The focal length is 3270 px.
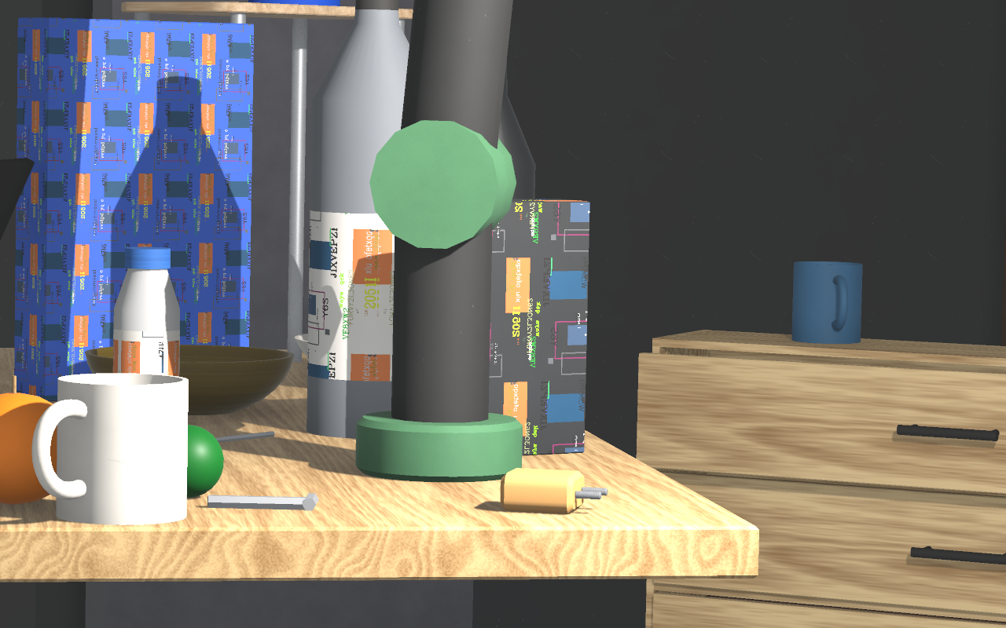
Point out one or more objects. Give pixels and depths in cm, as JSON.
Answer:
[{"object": "hex key", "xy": [263, 502], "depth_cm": 187.4}]

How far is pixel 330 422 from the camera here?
7.415ft

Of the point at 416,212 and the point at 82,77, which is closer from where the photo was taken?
the point at 416,212

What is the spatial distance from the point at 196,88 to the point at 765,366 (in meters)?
1.26

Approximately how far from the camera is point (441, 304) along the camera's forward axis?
202.9 cm

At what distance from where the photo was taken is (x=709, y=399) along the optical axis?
3.67m

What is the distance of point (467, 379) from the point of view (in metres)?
2.04

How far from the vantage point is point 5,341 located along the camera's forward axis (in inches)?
213.22

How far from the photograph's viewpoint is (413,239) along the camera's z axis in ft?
6.61

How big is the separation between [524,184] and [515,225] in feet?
0.86

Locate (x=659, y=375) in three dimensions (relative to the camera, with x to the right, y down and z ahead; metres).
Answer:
(0.177, 0.070, 3.692)

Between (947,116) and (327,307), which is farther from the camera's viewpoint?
(947,116)

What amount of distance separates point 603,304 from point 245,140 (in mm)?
3263

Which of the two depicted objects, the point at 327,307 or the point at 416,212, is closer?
the point at 416,212

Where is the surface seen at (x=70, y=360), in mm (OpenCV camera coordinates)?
(-326, 35, 2467)

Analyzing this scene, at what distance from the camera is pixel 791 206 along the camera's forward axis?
5892mm

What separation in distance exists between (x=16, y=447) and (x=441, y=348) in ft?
1.00

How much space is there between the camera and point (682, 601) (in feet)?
12.35
